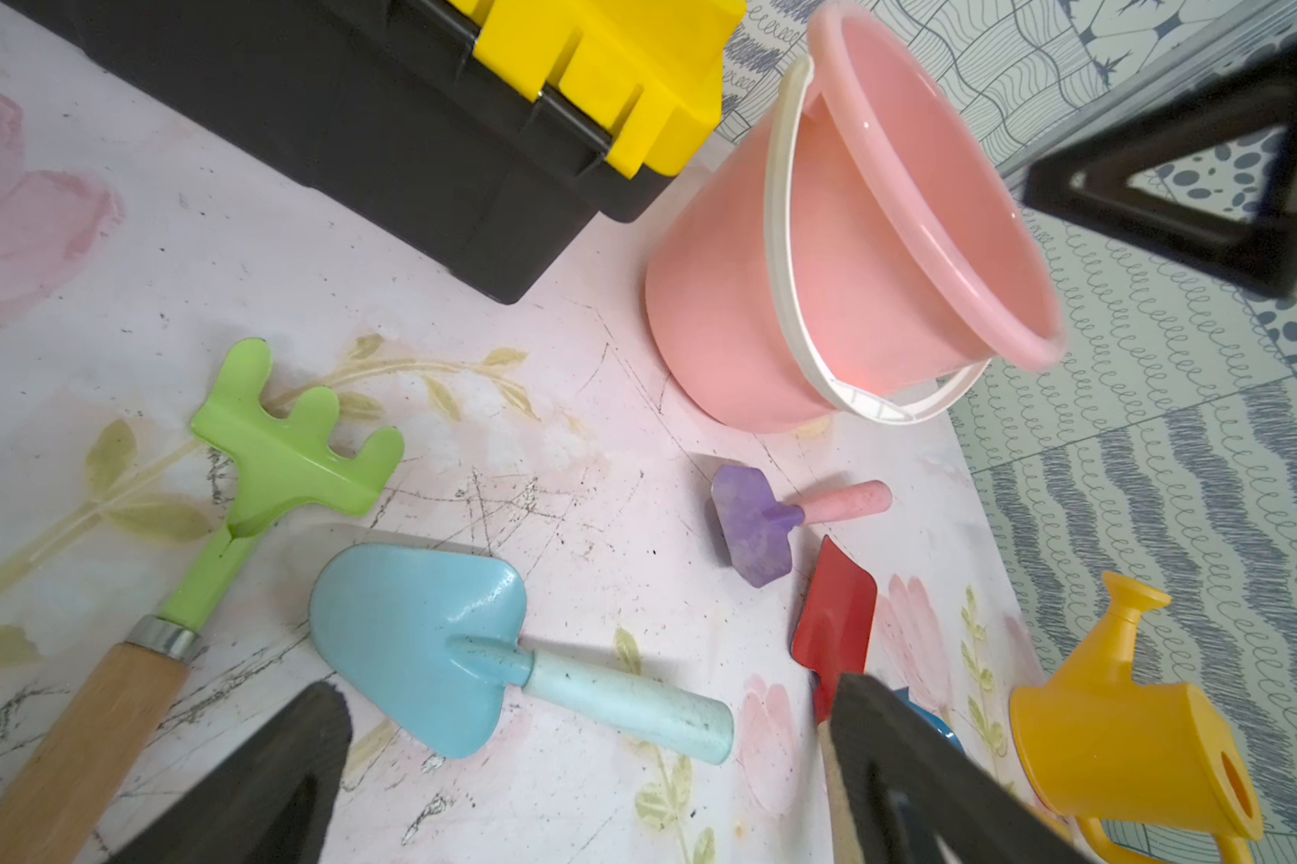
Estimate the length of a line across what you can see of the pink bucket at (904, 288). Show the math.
Actual size ≈ 24.4 cm
Edge pixels: (663, 355), (984, 156)
Apparent size = √((984 - 663)² + (355 - 156)²) = 378 px
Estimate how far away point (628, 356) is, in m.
0.354
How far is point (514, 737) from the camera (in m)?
0.223
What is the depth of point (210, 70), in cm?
21.3
